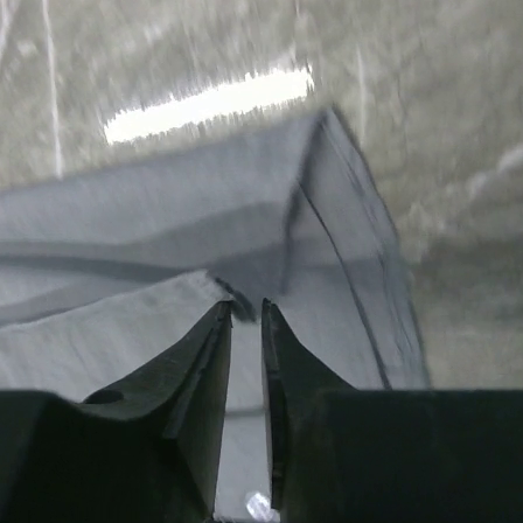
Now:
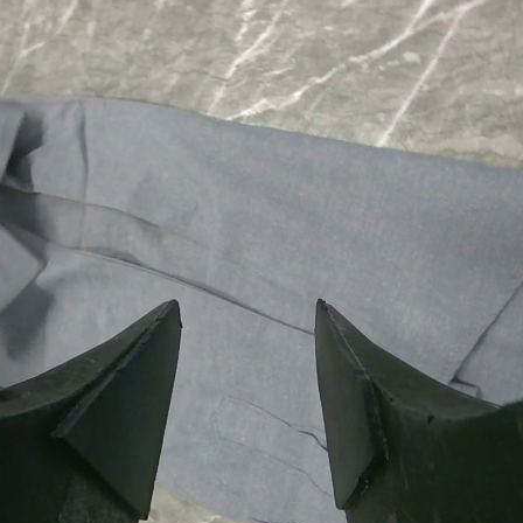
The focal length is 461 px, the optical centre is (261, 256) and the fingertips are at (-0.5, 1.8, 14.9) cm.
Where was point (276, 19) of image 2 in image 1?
out of view
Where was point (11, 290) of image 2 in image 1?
out of view
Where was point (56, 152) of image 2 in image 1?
out of view
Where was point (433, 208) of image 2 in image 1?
[149, 229]
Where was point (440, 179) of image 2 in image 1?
[131, 191]
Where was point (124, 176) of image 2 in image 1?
out of view
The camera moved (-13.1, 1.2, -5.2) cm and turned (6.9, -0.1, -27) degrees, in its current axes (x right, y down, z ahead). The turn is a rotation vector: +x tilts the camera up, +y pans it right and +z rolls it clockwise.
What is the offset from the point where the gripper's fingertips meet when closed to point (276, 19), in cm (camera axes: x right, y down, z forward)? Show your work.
Match in image 1: out of view, so can't triangulate
Depth by eye ≈ 27.6 cm
Right of the camera ≈ 0.9 cm
Down from the camera ≈ -14.4 cm
Offset = (right, down, depth) - fingertips = (0.9, -14.4, 27.6) - (-0.5, 1.8, 14.9) = (1.4, -16.2, 12.7) cm
Would closing now pinch that exact spot? no
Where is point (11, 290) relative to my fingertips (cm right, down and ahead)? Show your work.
Match in image 1: out of view, so can't triangulate
Depth by eye ≈ 33.3 cm
Right of the camera ≈ -18.3 cm
Down from the camera ≈ 2.4 cm
Offset = (right, down, depth) - fingertips = (-18.3, 2.4, 33.3) - (-0.5, 1.8, 14.9) = (-17.8, 0.6, 18.4) cm
Would closing now pinch that exact spot? no
